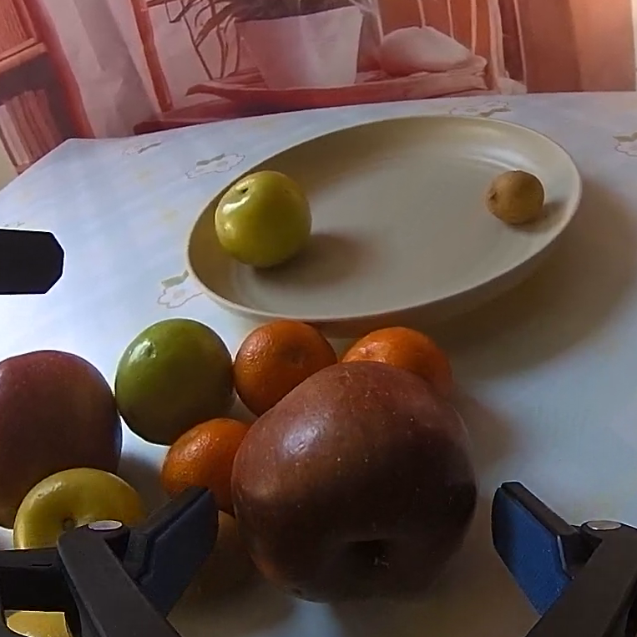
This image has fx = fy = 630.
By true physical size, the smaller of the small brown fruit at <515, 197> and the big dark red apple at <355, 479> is the small brown fruit.
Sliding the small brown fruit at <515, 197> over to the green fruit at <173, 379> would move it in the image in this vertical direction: down.
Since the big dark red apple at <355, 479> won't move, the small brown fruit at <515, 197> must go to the left in the image to meet it.
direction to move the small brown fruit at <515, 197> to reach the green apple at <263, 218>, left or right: left
